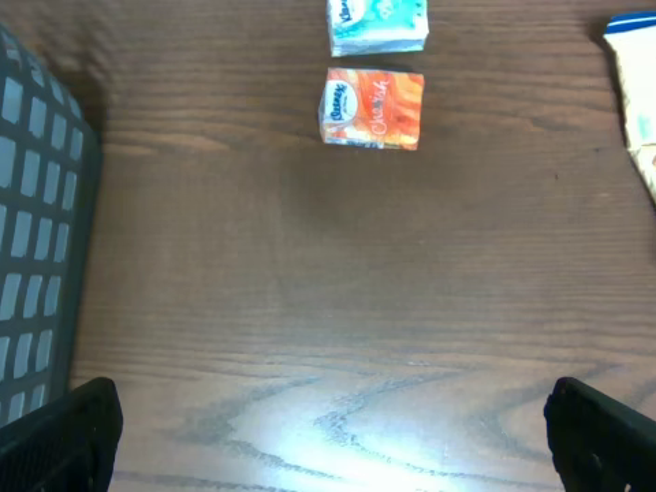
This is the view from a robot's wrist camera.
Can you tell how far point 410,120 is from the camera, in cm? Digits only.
32.3

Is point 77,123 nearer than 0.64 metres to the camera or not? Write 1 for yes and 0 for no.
1

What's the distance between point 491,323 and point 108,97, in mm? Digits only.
356

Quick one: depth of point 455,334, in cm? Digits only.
33.2

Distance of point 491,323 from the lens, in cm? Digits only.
33.1

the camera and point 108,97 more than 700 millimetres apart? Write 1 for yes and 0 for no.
0

